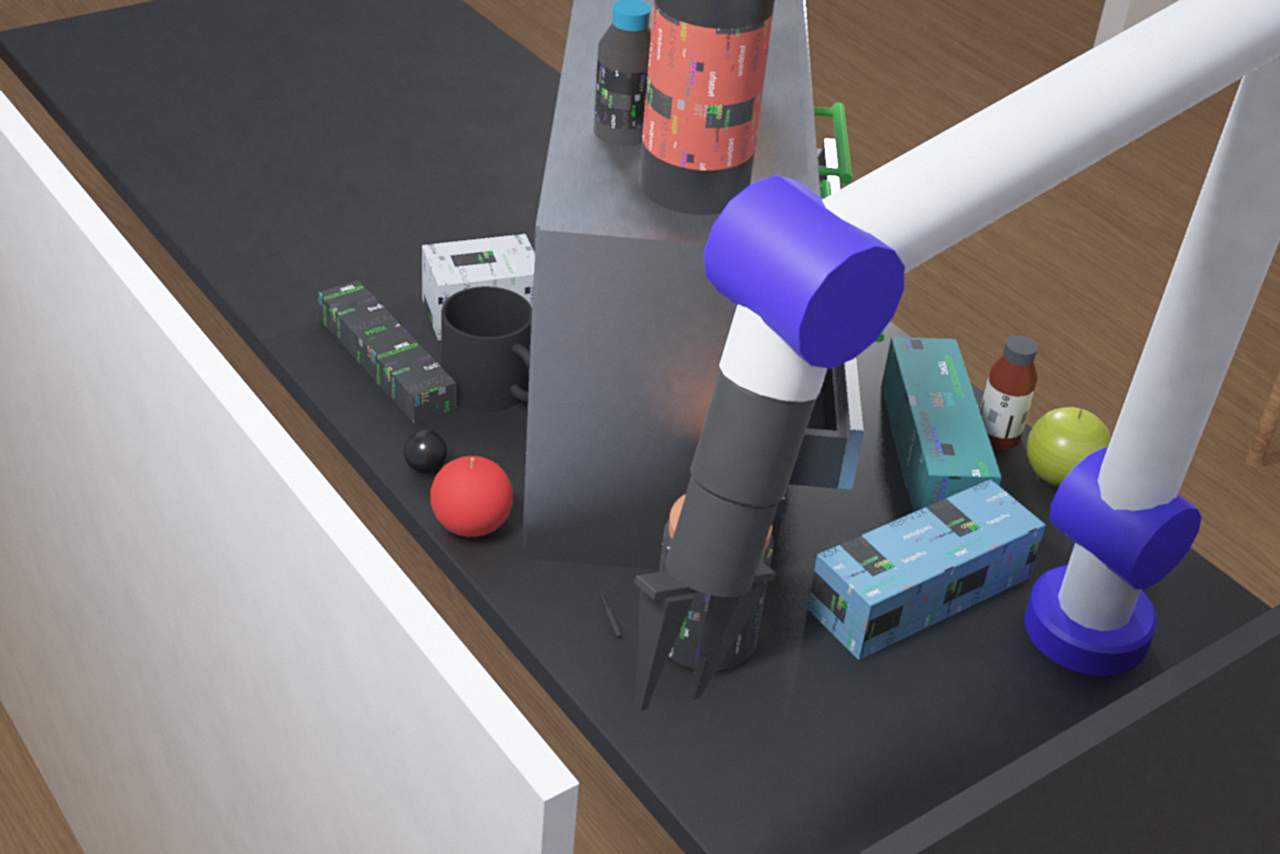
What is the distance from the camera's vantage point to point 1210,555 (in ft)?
8.816

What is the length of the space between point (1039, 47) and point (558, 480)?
3.023 metres

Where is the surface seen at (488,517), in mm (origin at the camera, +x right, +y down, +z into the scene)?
(-131, 78, 1463)

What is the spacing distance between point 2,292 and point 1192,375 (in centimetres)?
97.6

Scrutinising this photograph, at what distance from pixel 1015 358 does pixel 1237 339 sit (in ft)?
1.167

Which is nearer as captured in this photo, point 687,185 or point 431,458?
point 687,185

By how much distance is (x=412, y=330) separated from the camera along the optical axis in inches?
68.22

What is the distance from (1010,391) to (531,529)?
0.486 meters

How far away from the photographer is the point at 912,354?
1653mm

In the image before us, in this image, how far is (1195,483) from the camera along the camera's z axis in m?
2.827

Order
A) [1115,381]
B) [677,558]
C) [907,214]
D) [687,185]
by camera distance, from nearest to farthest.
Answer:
1. [907,214]
2. [677,558]
3. [687,185]
4. [1115,381]

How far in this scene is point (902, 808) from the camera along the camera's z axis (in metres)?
1.296

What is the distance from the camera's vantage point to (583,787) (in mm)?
2232

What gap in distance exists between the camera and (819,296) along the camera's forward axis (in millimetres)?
943

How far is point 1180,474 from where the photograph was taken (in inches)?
51.93

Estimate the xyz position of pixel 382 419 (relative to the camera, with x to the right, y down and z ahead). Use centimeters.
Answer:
(-24.6, -0.7, 161.7)

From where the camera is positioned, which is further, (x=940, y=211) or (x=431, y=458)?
(x=431, y=458)
